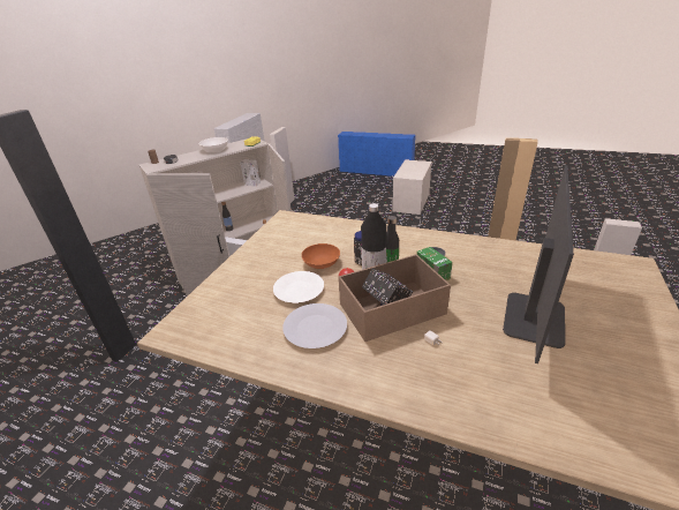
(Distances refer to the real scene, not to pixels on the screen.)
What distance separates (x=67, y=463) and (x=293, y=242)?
1.497 m

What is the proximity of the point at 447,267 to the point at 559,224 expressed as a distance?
1.359 feet

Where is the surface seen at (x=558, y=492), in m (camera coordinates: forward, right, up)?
(1.635, 0.897, -0.972)

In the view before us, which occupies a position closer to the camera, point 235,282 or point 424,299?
point 424,299

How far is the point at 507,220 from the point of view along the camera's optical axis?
7.836 ft

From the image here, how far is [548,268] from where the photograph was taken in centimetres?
114.2

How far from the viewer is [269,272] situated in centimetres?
155.3

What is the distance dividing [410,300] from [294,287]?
18.18 inches

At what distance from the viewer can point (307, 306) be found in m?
1.346

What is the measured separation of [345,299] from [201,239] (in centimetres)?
158.6

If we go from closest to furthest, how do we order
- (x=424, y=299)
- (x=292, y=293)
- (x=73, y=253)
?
1. (x=424, y=299)
2. (x=292, y=293)
3. (x=73, y=253)

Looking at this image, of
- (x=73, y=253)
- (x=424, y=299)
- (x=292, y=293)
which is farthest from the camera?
(x=73, y=253)

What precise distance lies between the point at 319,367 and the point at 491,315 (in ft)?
1.923

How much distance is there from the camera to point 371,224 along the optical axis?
131.3 cm

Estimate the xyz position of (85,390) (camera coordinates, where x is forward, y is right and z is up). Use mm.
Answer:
(2168, -1426, -763)

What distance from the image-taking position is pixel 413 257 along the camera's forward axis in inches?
54.77

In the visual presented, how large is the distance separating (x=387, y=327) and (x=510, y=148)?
1.469m

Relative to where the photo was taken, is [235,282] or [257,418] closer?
[235,282]

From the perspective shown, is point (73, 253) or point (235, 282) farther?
point (73, 253)

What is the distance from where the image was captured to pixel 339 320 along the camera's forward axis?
50.66 inches

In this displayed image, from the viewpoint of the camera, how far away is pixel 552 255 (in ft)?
3.606

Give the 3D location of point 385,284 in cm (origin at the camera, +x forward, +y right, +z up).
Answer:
(123.8, 14.5, -9.3)

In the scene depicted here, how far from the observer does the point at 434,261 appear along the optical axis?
56.22 inches
